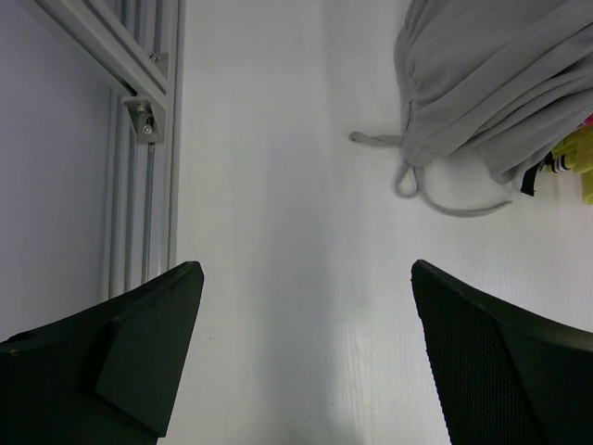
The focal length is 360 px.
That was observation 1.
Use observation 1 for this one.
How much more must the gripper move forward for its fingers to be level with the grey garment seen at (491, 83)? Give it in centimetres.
approx. 16.4 centimeters
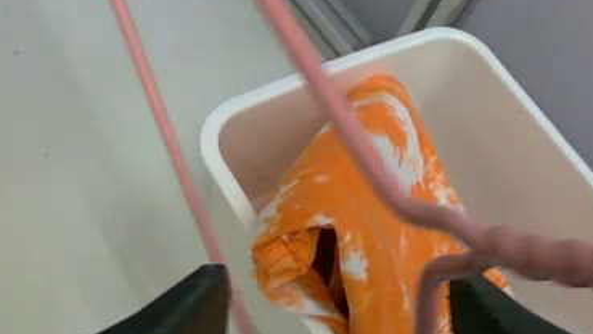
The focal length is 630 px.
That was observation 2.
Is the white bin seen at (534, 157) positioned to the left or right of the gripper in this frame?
right
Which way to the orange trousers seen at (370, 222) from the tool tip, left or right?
right
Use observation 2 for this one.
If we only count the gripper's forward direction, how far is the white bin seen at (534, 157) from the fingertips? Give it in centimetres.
approx. 28.7 centimeters
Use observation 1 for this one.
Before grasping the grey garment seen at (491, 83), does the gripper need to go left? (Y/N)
N
